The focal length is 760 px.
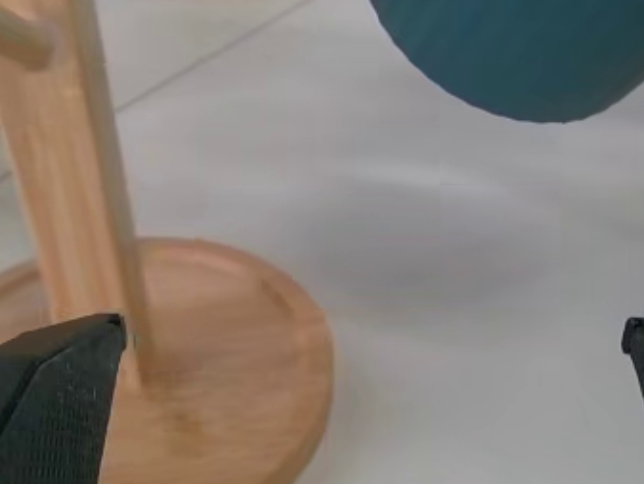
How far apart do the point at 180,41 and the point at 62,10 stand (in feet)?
1.087

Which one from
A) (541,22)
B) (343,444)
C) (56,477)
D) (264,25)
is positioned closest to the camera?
(56,477)

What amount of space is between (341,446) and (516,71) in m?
0.111

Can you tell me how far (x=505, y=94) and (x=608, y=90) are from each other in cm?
2.2

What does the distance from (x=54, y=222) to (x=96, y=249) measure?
1.1cm

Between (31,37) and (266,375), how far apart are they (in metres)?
0.112

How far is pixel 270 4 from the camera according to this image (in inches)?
20.99

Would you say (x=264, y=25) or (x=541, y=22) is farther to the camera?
(x=264, y=25)

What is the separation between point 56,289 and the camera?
186mm

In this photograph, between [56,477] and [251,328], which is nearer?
[56,477]

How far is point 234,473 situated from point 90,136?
3.52 inches

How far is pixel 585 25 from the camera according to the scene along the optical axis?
14.6cm

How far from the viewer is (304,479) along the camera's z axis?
20.1 centimetres

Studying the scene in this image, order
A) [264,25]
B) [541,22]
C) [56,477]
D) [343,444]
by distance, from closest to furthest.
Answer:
[56,477] → [541,22] → [343,444] → [264,25]

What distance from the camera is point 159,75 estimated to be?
42.4cm

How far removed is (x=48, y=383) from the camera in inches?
3.02

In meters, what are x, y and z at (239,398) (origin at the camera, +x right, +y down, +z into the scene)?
(-0.023, 0.044, 0.209)

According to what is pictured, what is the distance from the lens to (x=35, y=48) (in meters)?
0.149

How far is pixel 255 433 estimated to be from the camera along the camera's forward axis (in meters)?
0.200

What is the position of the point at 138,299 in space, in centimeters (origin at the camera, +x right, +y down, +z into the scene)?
(-4.8, 1.5, 19.5)

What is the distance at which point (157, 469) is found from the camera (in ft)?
0.617

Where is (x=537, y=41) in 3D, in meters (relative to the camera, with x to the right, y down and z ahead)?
(0.043, -0.040, 0.153)
